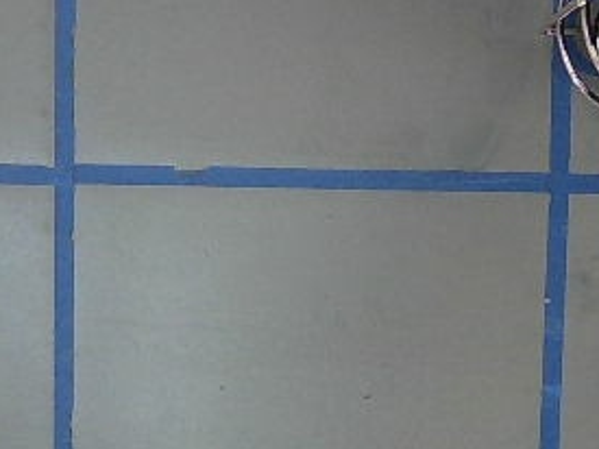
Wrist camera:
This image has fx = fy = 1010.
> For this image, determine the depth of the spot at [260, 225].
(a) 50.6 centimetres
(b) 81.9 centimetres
a
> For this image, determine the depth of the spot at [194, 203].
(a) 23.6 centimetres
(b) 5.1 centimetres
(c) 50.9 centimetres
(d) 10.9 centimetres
c
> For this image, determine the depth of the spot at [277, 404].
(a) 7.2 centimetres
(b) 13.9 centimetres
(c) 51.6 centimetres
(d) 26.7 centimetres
c
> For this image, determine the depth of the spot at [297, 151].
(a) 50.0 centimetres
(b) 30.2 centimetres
a
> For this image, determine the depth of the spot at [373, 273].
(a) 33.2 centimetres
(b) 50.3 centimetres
b
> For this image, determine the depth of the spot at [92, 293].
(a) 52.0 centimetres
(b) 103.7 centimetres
a
